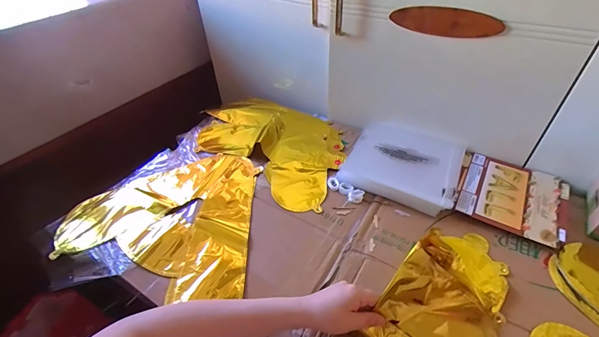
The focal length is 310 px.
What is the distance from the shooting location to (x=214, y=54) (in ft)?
3.451

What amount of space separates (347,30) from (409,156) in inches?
11.96

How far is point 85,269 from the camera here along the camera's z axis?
20.00 inches

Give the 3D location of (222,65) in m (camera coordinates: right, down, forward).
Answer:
(-0.267, -0.357, 1.086)

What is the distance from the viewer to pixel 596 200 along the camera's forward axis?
570 millimetres

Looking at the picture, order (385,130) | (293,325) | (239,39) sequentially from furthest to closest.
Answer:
(239,39) > (385,130) > (293,325)

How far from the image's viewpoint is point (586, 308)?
17.80 inches

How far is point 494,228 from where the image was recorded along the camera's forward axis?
0.561 m

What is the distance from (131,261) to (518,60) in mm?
767

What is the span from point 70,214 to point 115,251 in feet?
0.511

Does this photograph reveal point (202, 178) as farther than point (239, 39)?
No

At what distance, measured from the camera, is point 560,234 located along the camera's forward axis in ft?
1.751

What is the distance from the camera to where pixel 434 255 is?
0.372m

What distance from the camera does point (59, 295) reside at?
35.92 inches

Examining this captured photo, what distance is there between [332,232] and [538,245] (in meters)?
0.348

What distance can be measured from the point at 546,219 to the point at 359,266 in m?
0.352

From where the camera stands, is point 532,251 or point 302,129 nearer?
point 532,251

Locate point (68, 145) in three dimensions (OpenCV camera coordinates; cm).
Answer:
(-65.1, -6.5, 88.3)

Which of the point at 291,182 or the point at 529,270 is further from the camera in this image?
the point at 291,182

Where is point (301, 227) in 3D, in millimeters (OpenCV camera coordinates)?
(4, 109, 578)

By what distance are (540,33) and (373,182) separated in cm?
37.7

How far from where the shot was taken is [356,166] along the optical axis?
2.172 ft

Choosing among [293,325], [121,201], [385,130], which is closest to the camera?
[293,325]
